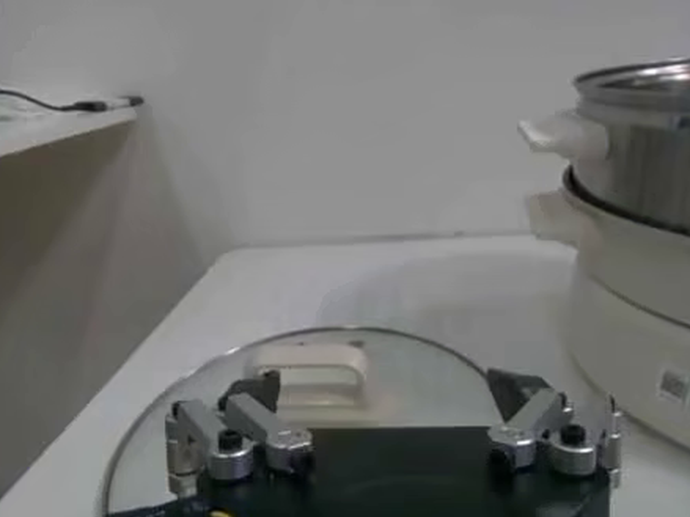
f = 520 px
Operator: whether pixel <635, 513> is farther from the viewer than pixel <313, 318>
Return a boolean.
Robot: false
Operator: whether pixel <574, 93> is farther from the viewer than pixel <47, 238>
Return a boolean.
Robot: false
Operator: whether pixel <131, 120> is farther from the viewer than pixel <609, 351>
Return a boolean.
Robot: true
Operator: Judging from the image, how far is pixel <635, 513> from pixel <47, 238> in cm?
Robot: About 81.5 centimeters, straight-line.
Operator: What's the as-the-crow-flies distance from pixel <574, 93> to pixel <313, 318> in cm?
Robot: I get 41.1 centimeters.
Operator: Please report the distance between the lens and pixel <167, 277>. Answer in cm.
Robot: Roughly 79.0 centimeters from the viewpoint.
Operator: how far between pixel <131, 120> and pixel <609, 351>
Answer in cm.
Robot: Straight line: 63.8 centimeters.
